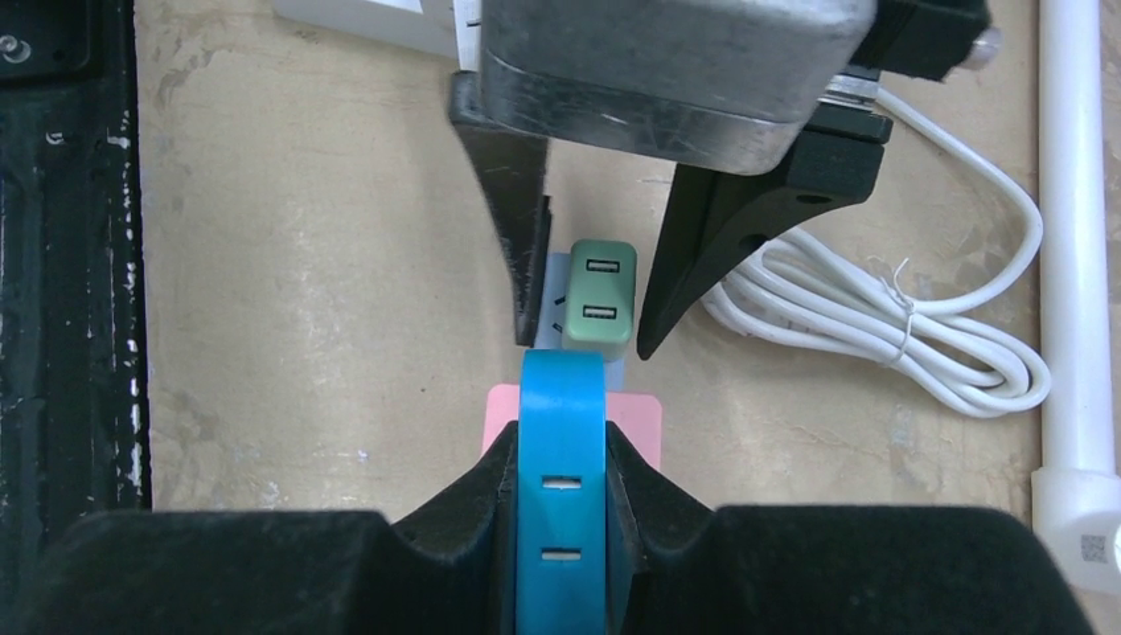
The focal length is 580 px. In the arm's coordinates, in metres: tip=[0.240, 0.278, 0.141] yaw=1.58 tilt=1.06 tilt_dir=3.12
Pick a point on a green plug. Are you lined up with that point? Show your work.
Green plug: at (604, 261)
Spot straight below the gripper: (563, 427)
Offset right in the picture ≈ 0.019 m
Offset up in the picture ≈ 0.066 m
Picture right, in the arm's axes = (cos(yaw), sin(yaw)) = (cos(1.58), sin(1.58)) = (-0.009, 1.000)
Picture up, in the arm's axes = (-sin(yaw), cos(yaw)) = (-1.000, -0.009)
Move = offset right · picture right + offset up · picture up = 0.019 · (-0.009, 1.000) + 0.066 · (-1.000, -0.009) = (-0.066, 0.018) m
Target = tip + move = (0.240, 0.278) + (-0.066, 0.018) = (0.174, 0.296) m
Length of the move = √((-0.066)² + 0.018²) = 0.068 m
Lined up (within 0.02 m)? 0.068 ≥ 0.02, so no
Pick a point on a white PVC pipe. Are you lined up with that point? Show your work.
White PVC pipe: at (1076, 483)
Spot straight below the gripper: (563, 427)
Offset right in the picture ≈ 0.231 m
Offset up in the picture ≈ -0.019 m
Picture right, in the arm's axes = (cos(yaw), sin(yaw)) = (cos(1.58), sin(1.58)) = (-0.009, 1.000)
Picture up, in the arm's axes = (-sin(yaw), cos(yaw)) = (-1.000, -0.009)
Move = offset right · picture right + offset up · picture up = 0.231 · (-0.009, 1.000) + (-0.019) · (-1.000, -0.009) = (0.017, 0.231) m
Target = tip + move = (0.240, 0.278) + (0.017, 0.231) = (0.257, 0.509) m
Length of the move = √(0.017² + 0.231²) = 0.232 m
Lined up (within 0.02 m)? 0.232 ≥ 0.02, so no
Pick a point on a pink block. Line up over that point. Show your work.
Pink block: at (632, 409)
Spot straight below the gripper: (563, 427)
Offset right in the picture ≈ 0.025 m
Offset up in the picture ≈ 0.009 m
Picture right, in the arm's axes = (cos(yaw), sin(yaw)) = (cos(1.58), sin(1.58)) = (-0.009, 1.000)
Picture up, in the arm's axes = (-sin(yaw), cos(yaw)) = (-1.000, -0.009)
Move = offset right · picture right + offset up · picture up = 0.025 · (-0.009, 1.000) + 0.009 · (-1.000, -0.009) = (-0.009, 0.025) m
Target = tip + move = (0.240, 0.278) + (-0.009, 0.025) = (0.231, 0.303) m
Length of the move = √((-0.009)² + 0.025²) = 0.027 m
Lined up to begin with (within 0.02 m)? 0.027 ≥ 0.02, so no
